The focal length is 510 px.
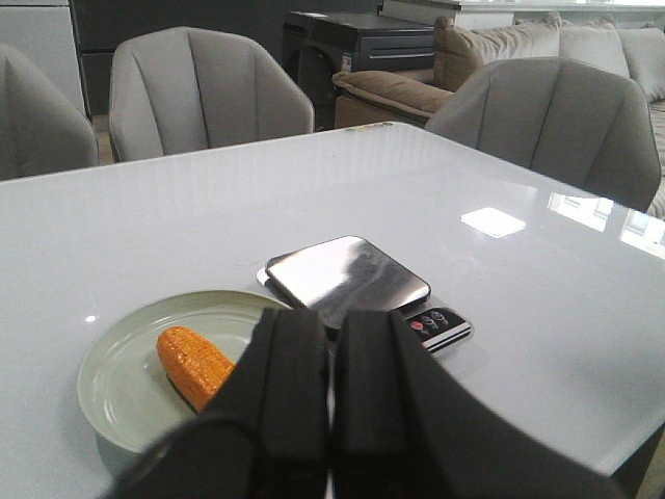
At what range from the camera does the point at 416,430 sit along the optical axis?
0.072m

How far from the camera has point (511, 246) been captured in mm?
710

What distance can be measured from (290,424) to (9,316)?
549 millimetres

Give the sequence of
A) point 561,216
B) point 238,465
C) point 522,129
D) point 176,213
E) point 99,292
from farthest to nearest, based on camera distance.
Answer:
point 522,129 > point 561,216 > point 176,213 > point 99,292 > point 238,465

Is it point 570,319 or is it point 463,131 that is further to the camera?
point 463,131

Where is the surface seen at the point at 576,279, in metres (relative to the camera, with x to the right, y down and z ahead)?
(0.305, 0.066, 0.645)

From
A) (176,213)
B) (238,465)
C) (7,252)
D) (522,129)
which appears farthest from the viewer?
(522,129)

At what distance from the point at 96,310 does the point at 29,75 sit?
28.69 inches

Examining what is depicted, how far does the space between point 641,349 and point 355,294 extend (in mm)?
301

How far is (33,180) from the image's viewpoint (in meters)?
0.820

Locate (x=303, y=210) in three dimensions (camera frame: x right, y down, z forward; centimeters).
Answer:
(-4.5, -2.4, 77.6)

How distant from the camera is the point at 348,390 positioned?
0.086 metres

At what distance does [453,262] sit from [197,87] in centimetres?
89.7

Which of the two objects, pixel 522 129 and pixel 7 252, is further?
pixel 522 129

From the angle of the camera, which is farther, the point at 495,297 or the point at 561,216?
the point at 561,216

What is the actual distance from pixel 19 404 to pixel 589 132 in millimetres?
1105

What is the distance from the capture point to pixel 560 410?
449mm

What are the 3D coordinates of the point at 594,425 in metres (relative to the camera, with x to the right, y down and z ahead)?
(0.221, 0.169, 0.435)

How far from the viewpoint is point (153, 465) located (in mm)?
64

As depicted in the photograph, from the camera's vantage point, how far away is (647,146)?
1030 millimetres

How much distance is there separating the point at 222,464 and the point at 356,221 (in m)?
0.690

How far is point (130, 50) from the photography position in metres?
1.193

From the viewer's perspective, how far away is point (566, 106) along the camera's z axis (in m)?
1.116
